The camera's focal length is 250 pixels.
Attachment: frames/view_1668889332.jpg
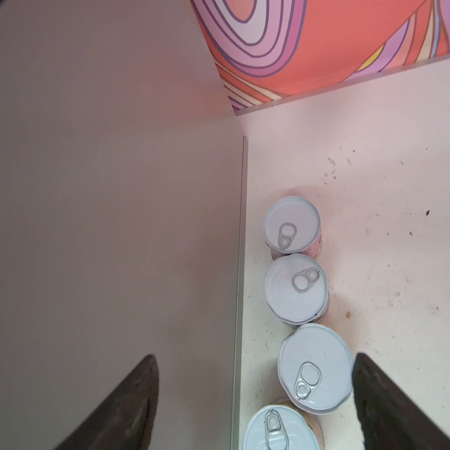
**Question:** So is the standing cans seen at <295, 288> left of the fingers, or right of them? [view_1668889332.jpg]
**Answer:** Right.

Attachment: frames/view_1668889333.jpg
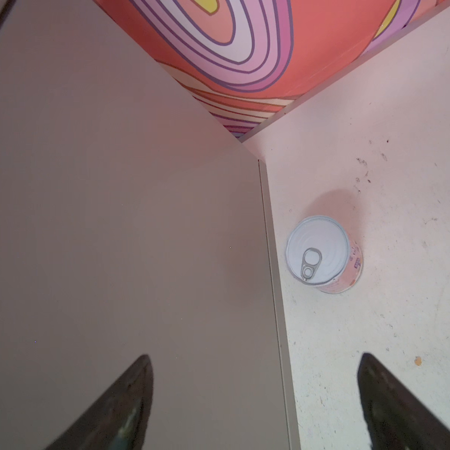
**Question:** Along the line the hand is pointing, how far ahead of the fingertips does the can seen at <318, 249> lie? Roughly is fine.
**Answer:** 17 centimetres.

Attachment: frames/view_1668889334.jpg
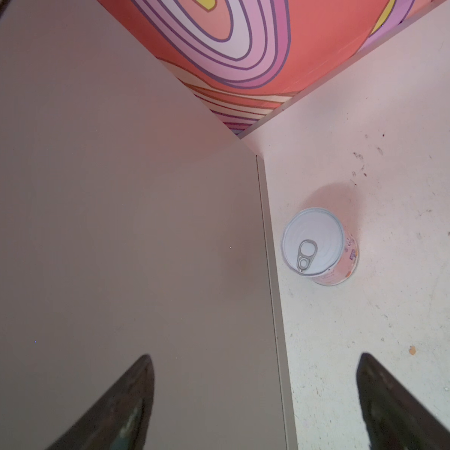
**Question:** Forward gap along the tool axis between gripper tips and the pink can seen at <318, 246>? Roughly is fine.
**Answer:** 17 centimetres.

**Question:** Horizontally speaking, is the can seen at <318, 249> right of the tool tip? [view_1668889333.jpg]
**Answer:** Yes.

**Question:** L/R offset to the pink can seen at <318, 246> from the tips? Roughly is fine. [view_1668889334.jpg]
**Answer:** 8 centimetres right.

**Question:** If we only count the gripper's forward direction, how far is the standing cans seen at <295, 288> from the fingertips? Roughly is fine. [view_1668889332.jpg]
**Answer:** 17 centimetres.

